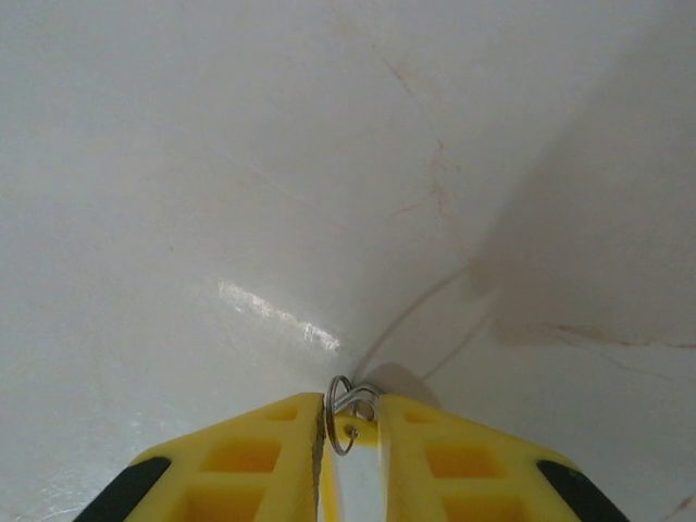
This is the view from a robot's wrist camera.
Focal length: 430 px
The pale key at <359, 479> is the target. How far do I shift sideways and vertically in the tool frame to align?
right by 0.2 centimetres, down by 3.1 centimetres
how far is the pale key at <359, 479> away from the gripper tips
around 3.1 centimetres
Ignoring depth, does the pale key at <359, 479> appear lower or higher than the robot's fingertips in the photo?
lower
